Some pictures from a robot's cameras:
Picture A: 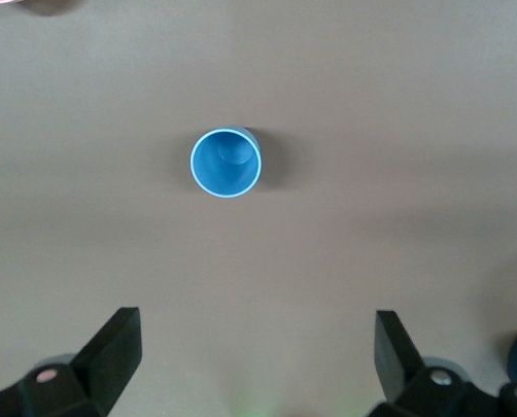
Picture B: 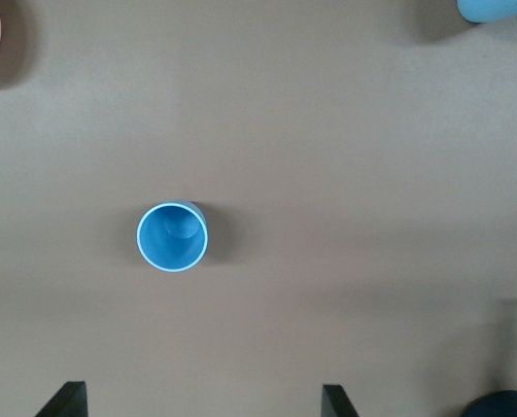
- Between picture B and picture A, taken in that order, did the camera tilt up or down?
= down
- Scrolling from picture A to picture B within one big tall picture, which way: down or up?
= up
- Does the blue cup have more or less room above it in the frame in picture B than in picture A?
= more
